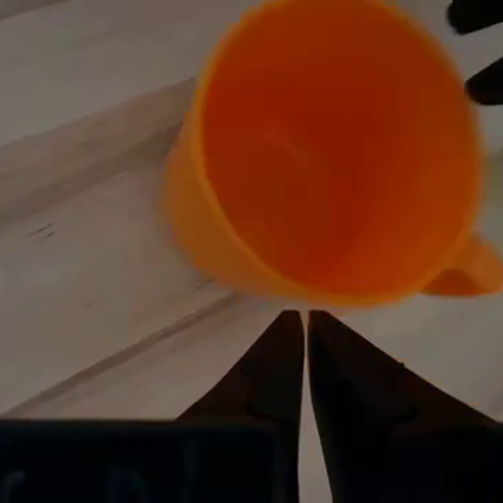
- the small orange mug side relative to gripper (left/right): right
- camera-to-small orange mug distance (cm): 20
